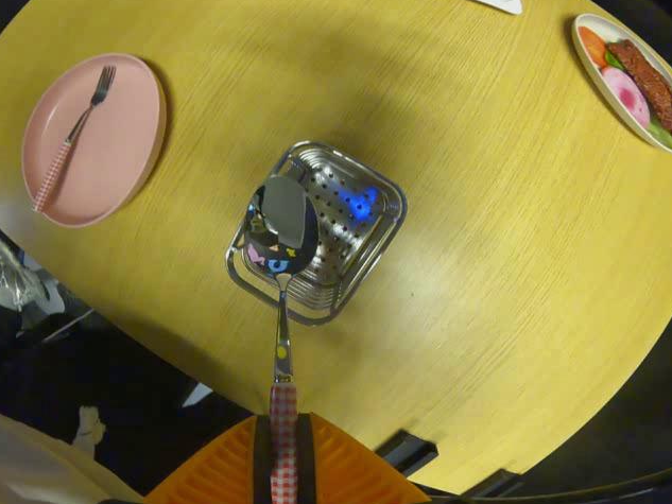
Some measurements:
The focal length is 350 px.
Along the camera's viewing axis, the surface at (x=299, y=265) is 17.7 cm out.
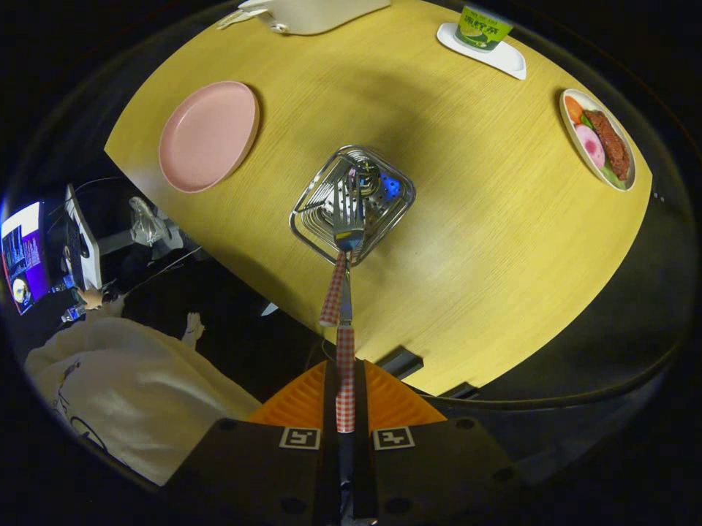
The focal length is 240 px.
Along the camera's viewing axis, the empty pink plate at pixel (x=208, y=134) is 26.9 cm out.
